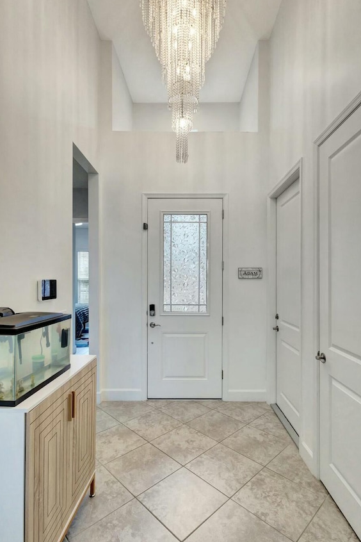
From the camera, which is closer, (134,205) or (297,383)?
(297,383)

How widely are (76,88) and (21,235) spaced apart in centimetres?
157

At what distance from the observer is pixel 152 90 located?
13.0ft

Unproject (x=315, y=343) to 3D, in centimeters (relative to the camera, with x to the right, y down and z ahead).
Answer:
(94, 50, 191)

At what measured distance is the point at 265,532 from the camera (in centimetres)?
146

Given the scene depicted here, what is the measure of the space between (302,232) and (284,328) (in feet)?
3.20

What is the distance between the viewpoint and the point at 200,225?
3.08 metres

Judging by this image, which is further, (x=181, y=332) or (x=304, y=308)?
(x=181, y=332)

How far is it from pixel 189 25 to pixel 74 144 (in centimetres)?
123

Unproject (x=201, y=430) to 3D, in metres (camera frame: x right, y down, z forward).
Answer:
(0.19, 1.42, 2.44)

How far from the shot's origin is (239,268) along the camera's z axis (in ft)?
9.93

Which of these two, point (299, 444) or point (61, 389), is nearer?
point (61, 389)

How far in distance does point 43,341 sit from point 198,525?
1314 millimetres

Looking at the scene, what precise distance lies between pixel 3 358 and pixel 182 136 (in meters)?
2.05

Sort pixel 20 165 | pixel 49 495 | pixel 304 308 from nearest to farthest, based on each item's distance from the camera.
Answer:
pixel 49 495
pixel 20 165
pixel 304 308

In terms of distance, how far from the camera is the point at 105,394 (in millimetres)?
3037

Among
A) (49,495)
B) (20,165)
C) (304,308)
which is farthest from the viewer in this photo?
(304,308)

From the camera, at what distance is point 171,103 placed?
7.61 ft

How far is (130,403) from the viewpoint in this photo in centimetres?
297

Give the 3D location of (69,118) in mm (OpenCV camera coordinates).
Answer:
(-880, -1206, 2229)

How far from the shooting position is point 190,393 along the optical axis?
10.0 ft

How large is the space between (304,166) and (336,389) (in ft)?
5.19

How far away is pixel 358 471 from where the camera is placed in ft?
4.70
